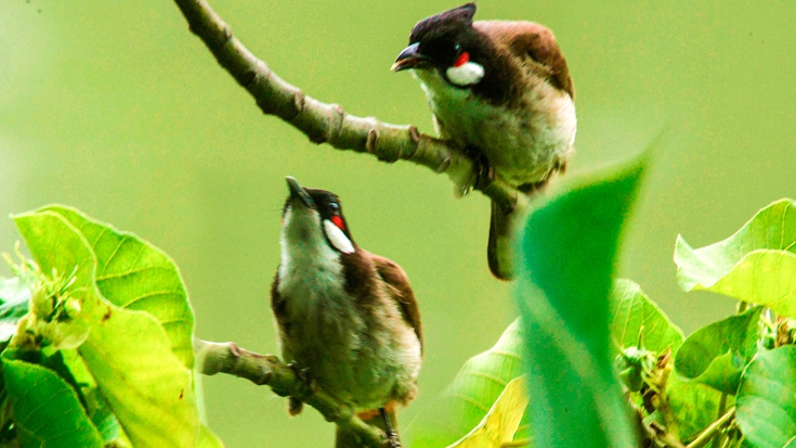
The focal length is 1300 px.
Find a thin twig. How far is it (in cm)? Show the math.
Position in the image: (282, 384)
Opposite edges: (196, 342), (387, 439)
Span in pixels = √((387 − 196)² + (439 − 342)²) = 214 px
True span ≈ 9.4 cm
Distance from the camera = focal length × true span / span in pixels = 1300 × 9.4 / 214 = 57.1 cm
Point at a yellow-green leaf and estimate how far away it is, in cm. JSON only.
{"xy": [144, 394], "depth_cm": 52.6}
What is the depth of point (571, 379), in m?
0.29
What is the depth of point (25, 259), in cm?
52.8
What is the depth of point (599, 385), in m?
0.29
